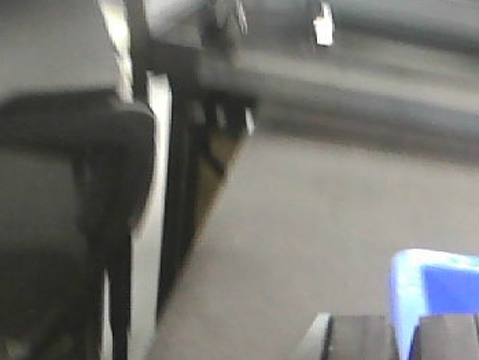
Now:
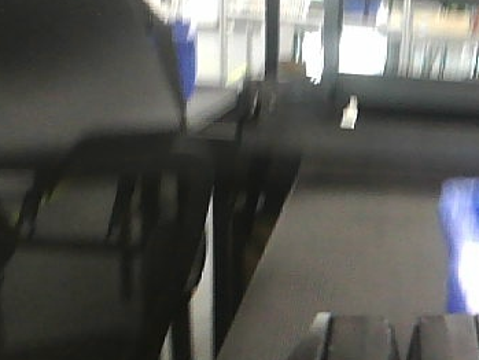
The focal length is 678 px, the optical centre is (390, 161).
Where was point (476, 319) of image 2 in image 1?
on the gripper
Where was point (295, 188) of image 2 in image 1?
[254, 133]
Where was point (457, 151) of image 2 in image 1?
[431, 107]
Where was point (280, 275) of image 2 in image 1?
[225, 247]
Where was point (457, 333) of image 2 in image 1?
on the gripper
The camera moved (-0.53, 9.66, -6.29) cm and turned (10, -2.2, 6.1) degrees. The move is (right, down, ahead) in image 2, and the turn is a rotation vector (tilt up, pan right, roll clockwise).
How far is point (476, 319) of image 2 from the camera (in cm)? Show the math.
Same point in image 1: it moves with the camera, so can't triangulate
Depth by eye ≈ 10.5 cm
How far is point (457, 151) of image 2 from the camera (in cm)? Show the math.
Same point in image 1: (431, 107)
Lens distortion: small
Corrected for the turn = (431, 107) rotated by (-10, 2.2, -6.1) degrees = (458, 220)
Parallax in y = 220 − 151 = 69 px
Pixels from centre = 220 − 161 = 59 px
Depth = (focal length × move down − pixels from centre × move ahead) / parallax = (678 × 9.66 − 59 × (-6.29)) / 69 = (6549.48 − (-371.11)) / 69 = 6920.59 / 69 = 100.3 cm
